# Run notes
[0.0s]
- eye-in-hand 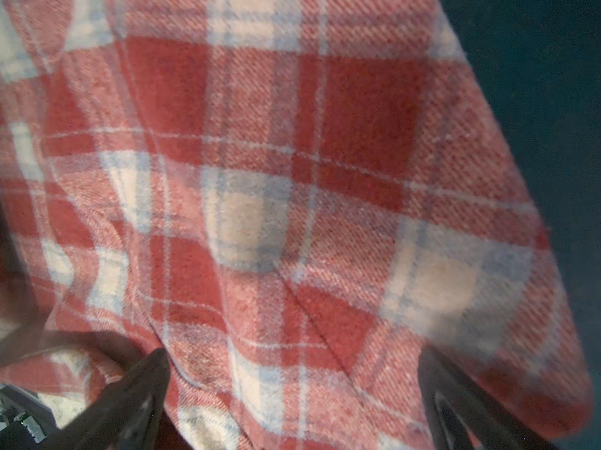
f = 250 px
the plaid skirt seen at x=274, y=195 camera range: 10 centimetres
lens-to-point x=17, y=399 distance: 31 centimetres
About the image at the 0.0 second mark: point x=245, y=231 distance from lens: 11 centimetres
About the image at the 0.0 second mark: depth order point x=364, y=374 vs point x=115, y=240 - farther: point x=115, y=240
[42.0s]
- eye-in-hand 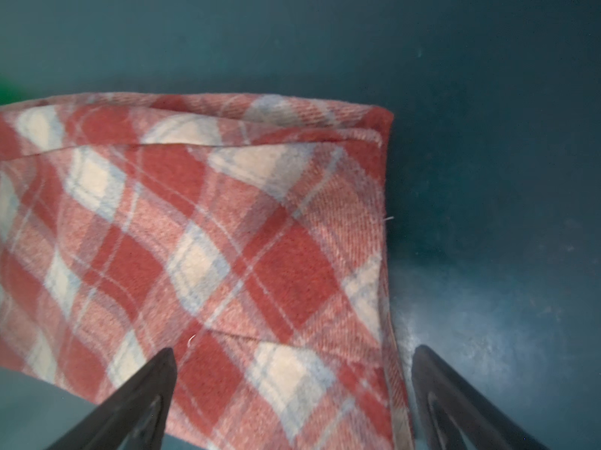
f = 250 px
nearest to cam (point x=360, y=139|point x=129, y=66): point x=360, y=139
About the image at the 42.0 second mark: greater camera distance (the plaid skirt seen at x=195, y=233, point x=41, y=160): point x=41, y=160
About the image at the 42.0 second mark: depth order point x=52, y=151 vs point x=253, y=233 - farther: point x=52, y=151
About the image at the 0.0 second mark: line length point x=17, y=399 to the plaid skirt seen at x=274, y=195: 46 centimetres
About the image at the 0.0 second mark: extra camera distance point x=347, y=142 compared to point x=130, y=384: 2 centimetres
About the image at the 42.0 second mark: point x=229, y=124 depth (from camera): 13 centimetres
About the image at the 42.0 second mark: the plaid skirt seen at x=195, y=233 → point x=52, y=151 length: 13 centimetres
